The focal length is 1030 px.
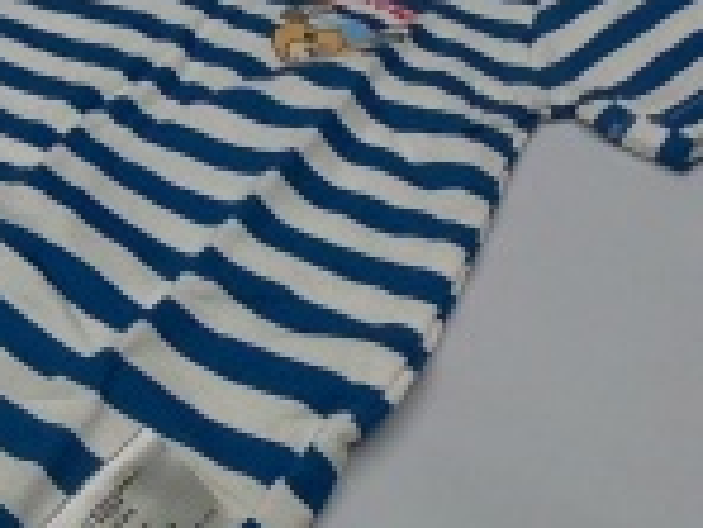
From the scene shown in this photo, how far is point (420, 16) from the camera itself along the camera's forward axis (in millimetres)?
308

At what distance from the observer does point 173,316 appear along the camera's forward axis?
209mm

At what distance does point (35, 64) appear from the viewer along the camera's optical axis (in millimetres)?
288

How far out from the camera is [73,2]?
315mm

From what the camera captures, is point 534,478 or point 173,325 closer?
point 534,478

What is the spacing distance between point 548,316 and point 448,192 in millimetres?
41

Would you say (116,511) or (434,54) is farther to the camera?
(434,54)

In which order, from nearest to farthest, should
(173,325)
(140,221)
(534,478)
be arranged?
(534,478)
(173,325)
(140,221)

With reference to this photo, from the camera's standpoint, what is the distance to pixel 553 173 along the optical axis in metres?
0.255

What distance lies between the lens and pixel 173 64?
28.7 centimetres

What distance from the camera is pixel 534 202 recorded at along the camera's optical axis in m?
0.247

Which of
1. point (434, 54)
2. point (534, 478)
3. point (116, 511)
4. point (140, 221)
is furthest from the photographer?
point (434, 54)

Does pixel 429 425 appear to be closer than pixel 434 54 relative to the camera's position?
Yes

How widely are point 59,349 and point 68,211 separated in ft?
0.139

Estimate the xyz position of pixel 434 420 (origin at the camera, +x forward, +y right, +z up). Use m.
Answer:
(0.196, 0.015, -0.029)

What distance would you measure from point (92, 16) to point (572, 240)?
0.162 meters

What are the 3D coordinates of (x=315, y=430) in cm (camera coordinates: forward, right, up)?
(19.1, -0.7, -3.1)

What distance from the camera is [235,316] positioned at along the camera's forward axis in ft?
0.693

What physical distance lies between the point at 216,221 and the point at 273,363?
1.78 inches

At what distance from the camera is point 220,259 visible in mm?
223

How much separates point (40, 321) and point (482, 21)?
165 millimetres

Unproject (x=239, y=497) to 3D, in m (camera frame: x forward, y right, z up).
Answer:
(0.179, -0.020, -0.041)

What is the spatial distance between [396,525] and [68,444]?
0.061 meters
